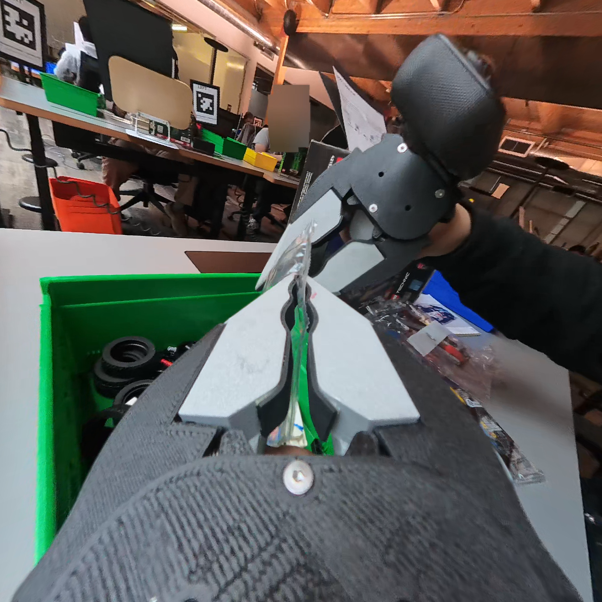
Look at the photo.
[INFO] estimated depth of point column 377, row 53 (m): 4.41
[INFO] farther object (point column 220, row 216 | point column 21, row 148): point column 21, row 148
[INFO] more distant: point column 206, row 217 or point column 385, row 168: point column 206, row 217
